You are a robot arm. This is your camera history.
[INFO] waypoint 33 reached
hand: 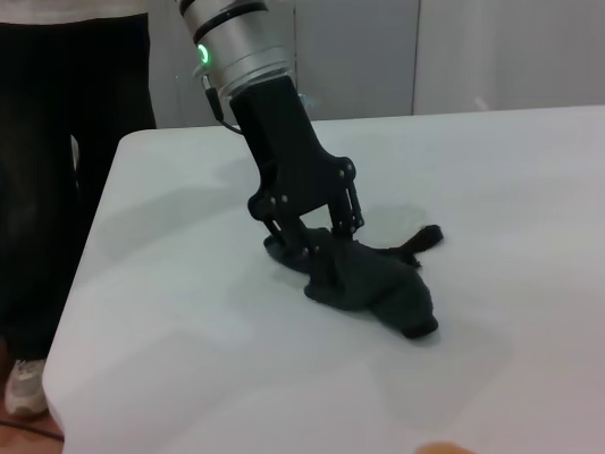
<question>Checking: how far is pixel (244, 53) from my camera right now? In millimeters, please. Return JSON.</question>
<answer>{"result_mm": 438}</answer>
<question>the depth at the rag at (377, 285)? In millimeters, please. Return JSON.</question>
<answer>{"result_mm": 446}</answer>
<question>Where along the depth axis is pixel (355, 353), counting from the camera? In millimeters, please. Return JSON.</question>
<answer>{"result_mm": 438}</answer>
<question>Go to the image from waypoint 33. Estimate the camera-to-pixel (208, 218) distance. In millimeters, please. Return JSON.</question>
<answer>{"result_mm": 582}</answer>
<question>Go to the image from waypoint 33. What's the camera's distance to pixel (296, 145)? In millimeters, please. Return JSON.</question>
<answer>{"result_mm": 447}</answer>
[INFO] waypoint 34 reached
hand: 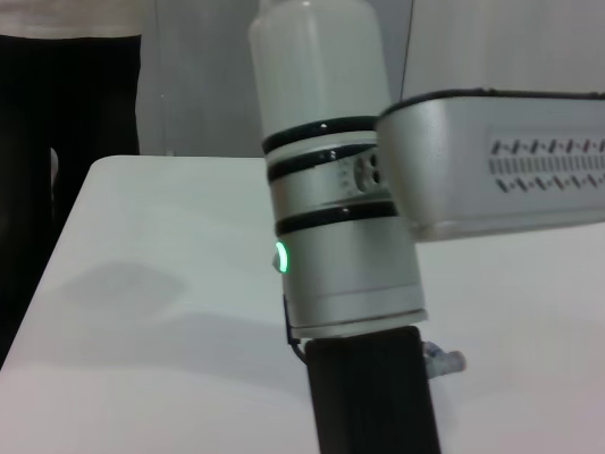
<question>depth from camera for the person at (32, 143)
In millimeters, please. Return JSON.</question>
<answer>{"result_mm": 1350}</answer>
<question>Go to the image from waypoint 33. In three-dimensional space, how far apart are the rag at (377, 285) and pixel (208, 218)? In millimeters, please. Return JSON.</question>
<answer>{"result_mm": 193}</answer>
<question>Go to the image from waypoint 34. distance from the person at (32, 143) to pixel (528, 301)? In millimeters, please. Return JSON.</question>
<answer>{"result_mm": 1099}</answer>
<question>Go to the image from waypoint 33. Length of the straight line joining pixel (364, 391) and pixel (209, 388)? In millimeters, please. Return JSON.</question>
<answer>{"result_mm": 93}</answer>
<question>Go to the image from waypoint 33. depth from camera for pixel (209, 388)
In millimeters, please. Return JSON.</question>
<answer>{"result_mm": 416}</answer>
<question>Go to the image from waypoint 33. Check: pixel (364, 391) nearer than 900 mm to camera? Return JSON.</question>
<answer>{"result": true}</answer>
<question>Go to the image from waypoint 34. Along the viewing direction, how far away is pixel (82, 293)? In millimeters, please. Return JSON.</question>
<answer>{"result_mm": 513}</answer>
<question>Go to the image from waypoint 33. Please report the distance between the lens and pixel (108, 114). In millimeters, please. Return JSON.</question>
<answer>{"result_mm": 1450}</answer>
